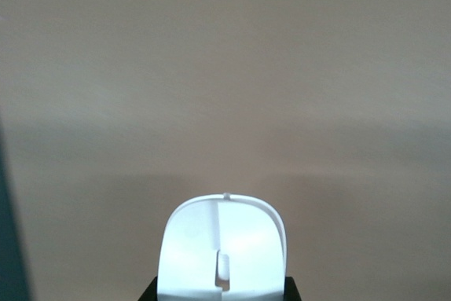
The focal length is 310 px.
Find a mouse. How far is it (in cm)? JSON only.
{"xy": [221, 269], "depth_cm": 13.0}
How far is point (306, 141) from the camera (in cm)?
24.4
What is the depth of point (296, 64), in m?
0.232
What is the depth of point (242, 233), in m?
0.130
